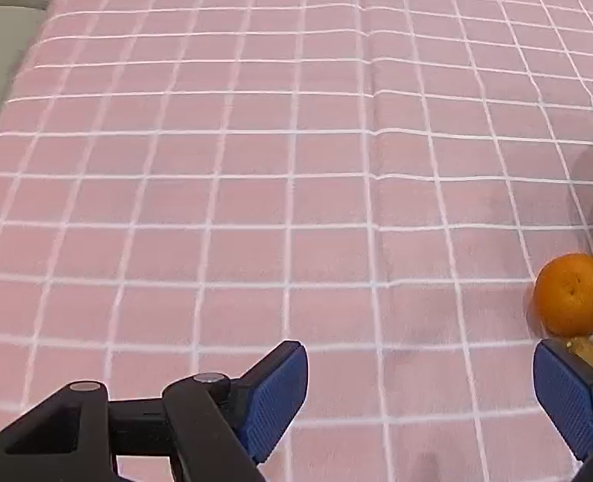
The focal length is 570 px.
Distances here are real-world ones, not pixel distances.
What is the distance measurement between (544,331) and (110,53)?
38.0cm

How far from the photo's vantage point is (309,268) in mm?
314

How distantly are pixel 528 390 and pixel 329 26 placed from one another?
323mm

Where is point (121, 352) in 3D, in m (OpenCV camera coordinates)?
(-0.093, 0.058, 0.286)

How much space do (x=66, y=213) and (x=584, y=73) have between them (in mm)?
413

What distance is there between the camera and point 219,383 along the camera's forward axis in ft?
0.352

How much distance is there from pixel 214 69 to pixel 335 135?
0.115 meters

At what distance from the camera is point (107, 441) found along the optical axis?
8.2 cm

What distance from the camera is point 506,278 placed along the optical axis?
30.7cm

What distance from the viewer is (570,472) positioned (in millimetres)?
241

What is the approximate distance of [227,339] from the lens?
11.42 inches

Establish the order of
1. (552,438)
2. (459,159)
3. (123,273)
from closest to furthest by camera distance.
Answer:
(552,438)
(123,273)
(459,159)

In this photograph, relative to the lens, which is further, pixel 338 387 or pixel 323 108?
pixel 323 108

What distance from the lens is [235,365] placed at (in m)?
0.281

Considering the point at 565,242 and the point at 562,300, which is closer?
the point at 562,300

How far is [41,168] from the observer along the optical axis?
360 mm

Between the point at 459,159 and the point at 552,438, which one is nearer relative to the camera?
the point at 552,438

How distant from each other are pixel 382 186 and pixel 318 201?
0.042 meters

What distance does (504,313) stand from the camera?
11.59 inches

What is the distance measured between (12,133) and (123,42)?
122 mm

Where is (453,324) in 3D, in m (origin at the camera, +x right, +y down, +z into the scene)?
(0.083, 0.045, 0.292)

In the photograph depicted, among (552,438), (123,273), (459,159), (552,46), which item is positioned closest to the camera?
(552,438)

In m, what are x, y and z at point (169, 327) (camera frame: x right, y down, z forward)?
(-0.068, 0.045, 0.294)
